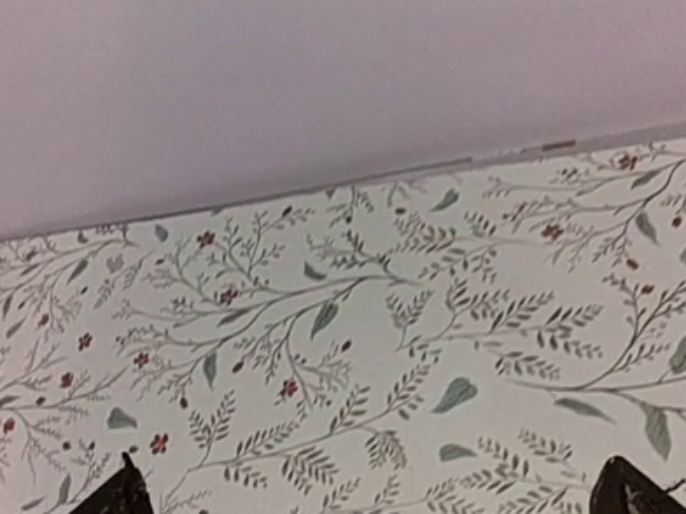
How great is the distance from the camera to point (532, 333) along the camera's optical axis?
1.241 ft

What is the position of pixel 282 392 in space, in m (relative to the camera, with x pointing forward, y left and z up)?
(0.410, 0.042, -0.095)

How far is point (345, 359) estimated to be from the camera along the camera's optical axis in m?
0.412

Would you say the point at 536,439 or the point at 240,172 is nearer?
the point at 536,439

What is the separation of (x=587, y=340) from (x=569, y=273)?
53mm

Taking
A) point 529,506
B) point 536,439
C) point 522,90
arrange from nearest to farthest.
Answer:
point 529,506
point 536,439
point 522,90

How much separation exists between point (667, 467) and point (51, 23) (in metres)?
0.528

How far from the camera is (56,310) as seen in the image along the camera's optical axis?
0.531m

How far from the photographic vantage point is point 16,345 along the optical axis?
1.701 feet

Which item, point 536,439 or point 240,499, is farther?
point 240,499

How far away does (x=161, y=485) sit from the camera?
39.0 centimetres

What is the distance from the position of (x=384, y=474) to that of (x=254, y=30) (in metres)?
0.318

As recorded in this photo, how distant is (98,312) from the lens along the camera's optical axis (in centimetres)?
51.2

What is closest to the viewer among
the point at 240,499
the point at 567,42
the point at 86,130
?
the point at 240,499

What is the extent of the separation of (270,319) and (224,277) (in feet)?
0.217

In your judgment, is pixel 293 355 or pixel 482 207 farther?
pixel 482 207

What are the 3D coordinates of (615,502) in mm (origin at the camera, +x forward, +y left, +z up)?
(86, -44, -41)

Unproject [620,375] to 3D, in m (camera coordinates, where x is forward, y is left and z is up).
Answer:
(0.341, -0.171, -0.077)

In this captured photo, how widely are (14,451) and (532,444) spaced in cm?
41.0

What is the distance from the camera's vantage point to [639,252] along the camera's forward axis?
385 mm

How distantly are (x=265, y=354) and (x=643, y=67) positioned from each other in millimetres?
370

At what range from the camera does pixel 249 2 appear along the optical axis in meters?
0.394

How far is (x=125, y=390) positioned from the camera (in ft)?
1.475
